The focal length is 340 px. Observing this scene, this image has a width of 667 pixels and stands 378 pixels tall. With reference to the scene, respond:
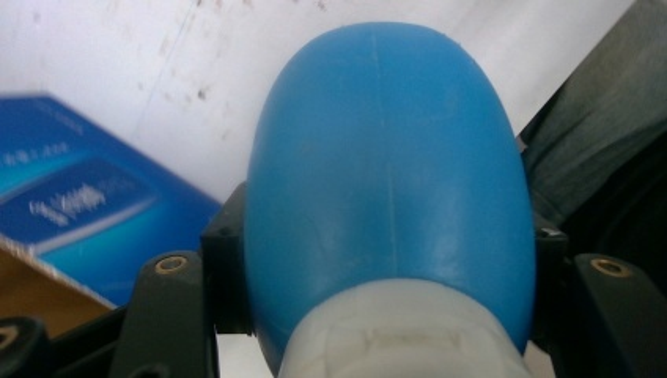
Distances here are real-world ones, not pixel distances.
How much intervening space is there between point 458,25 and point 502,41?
3.9 centimetres

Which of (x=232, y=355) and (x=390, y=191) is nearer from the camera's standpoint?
(x=390, y=191)

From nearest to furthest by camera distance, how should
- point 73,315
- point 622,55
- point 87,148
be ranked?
point 73,315 → point 87,148 → point 622,55

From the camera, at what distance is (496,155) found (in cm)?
7.3

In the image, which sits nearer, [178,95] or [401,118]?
[401,118]

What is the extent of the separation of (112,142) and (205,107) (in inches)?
3.68

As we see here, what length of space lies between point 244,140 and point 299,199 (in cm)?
26.9

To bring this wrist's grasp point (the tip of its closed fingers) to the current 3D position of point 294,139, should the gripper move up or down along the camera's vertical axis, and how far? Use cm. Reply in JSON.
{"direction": "up", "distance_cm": 1.8}

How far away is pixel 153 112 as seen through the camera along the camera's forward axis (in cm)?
31.9

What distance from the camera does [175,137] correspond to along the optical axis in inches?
12.82

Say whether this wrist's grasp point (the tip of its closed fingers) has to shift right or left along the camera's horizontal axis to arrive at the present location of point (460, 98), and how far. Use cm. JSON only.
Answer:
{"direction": "right", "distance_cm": 1.8}

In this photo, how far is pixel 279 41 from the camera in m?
0.292

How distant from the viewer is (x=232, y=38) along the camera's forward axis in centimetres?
29.3

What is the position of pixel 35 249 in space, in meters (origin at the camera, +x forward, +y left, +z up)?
(0.189, 0.167, -0.034)

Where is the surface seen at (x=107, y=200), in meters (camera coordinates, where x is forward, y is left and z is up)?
(0.253, 0.168, -0.008)

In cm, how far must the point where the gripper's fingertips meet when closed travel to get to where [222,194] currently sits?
25.8

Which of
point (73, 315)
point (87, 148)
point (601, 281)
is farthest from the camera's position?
point (87, 148)

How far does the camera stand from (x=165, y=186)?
0.311 meters

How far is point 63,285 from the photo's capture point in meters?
0.278

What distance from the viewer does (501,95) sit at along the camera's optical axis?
29.5 cm

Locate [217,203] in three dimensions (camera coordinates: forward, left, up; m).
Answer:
(0.341, 0.116, -0.014)

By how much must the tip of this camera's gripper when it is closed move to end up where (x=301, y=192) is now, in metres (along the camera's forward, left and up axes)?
(-0.044, 0.016, 0.007)

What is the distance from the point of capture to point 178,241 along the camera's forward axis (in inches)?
10.39

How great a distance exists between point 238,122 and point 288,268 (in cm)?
27.3

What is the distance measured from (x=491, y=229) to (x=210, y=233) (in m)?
0.061

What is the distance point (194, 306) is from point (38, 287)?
0.297 meters
